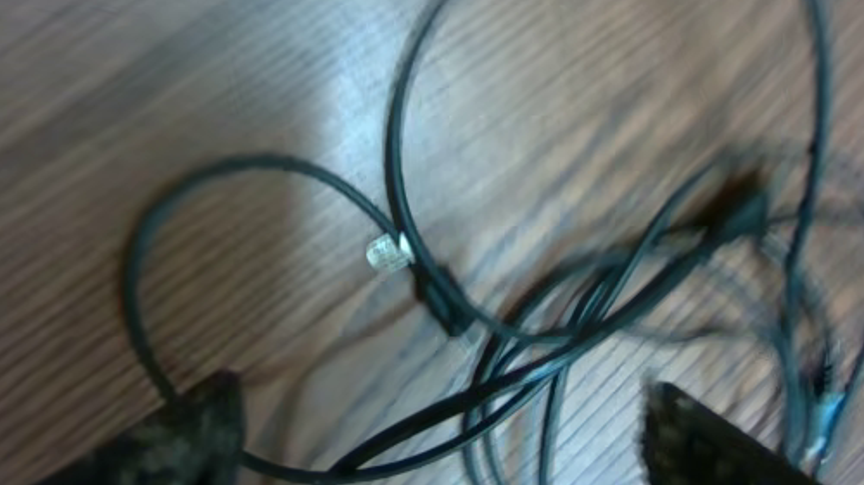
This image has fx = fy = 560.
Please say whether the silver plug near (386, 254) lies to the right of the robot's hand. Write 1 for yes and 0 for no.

0

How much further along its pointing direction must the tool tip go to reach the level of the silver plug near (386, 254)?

0.081 meters.

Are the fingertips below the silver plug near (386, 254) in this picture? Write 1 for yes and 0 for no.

1.

